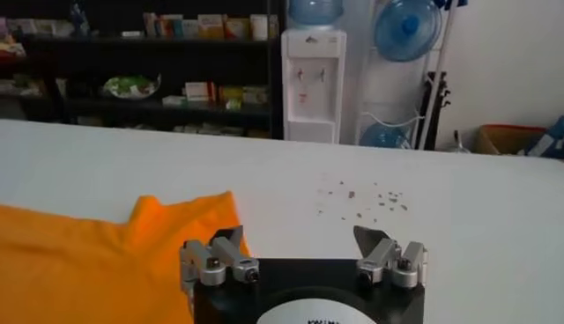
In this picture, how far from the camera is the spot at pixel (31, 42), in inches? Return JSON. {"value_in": 68.1}
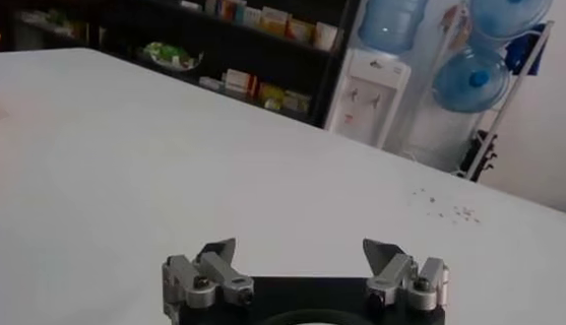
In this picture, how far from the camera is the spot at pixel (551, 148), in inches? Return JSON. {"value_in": 68.1}
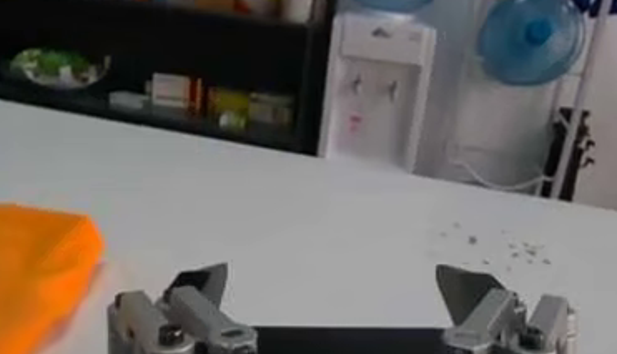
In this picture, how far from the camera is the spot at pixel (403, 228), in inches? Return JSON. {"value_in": 22.3}
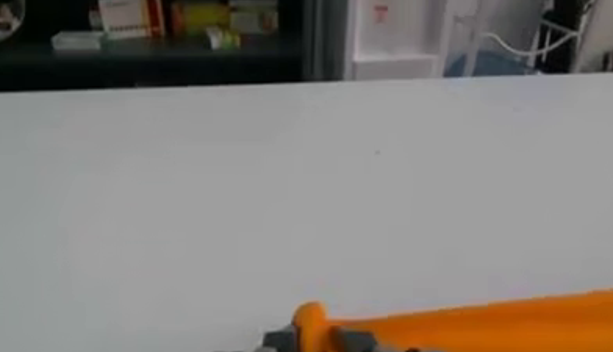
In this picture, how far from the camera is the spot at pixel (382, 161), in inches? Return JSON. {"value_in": 13.8}
